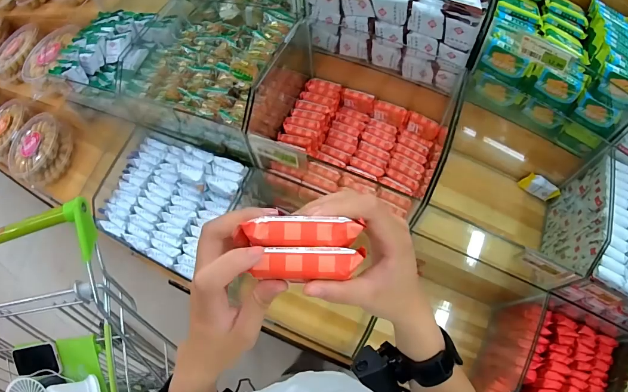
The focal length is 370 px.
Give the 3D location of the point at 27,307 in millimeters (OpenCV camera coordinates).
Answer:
(-504, 183, 478)

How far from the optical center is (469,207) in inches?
26.94

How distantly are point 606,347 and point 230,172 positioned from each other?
2.835 feet

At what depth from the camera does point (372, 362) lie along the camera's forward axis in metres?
0.30

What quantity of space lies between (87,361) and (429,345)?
0.67 m

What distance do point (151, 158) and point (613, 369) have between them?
3.685ft

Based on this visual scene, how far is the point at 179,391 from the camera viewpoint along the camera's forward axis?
0.26 metres

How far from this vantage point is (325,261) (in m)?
0.22

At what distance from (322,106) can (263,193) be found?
0.20 m

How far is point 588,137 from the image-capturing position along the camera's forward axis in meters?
0.51

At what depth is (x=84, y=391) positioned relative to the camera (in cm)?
51.7

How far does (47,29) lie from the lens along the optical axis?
0.90m

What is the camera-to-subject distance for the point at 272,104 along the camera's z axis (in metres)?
0.65

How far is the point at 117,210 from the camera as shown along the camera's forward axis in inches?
27.03

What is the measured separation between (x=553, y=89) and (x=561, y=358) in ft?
1.68

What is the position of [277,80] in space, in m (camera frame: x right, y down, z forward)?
(-0.063, -0.205, 0.621)

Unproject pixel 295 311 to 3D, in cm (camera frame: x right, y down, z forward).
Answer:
(-4.3, 26.3, 80.8)
